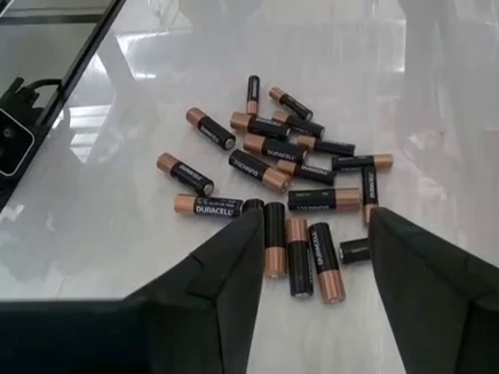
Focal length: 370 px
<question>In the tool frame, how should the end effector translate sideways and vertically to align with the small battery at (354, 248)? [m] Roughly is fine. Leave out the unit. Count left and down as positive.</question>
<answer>-0.03, 0.07</answer>
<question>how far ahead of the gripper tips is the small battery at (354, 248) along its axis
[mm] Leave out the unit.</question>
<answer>99</answer>
